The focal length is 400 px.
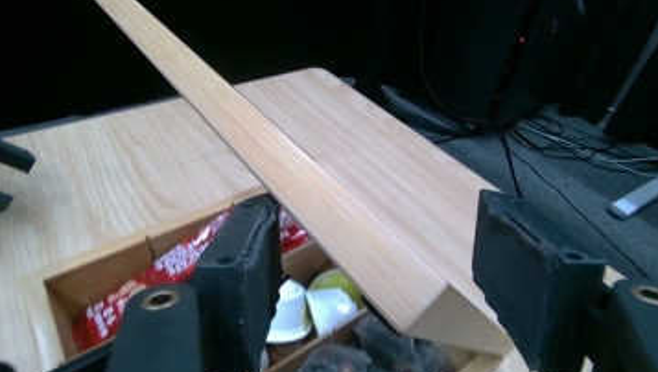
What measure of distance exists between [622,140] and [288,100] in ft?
6.324

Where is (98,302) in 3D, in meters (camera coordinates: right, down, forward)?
(-0.173, 0.088, 0.304)

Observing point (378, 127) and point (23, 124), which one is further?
point (23, 124)

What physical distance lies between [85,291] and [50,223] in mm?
150

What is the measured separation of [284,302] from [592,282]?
0.228 meters

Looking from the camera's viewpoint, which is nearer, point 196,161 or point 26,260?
point 26,260

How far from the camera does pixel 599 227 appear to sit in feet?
4.628

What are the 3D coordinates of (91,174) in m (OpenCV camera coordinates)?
(-0.269, -0.013, 0.460)

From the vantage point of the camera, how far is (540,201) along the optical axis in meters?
1.498

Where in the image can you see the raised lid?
[341,186]

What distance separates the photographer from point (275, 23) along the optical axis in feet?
4.774

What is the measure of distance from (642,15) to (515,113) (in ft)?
2.216

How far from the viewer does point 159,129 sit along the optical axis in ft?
1.759

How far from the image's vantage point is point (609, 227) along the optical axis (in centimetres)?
141.4

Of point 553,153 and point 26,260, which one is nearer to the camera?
point 26,260

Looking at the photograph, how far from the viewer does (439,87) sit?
5.654 feet

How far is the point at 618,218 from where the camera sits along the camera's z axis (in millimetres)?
1453

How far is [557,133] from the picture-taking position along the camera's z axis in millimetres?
1890
